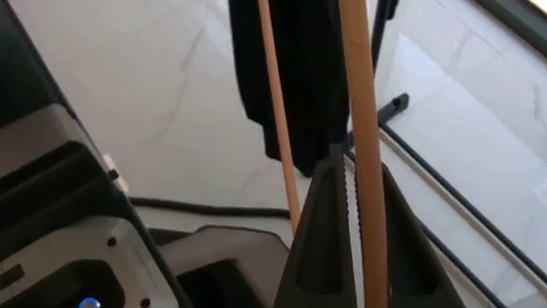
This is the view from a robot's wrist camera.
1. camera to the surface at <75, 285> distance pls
38.3 centimeters
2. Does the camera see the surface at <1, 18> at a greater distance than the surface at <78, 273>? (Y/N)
Y
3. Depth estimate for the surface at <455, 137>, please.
121.4 centimeters
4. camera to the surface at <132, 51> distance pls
139.6 centimeters
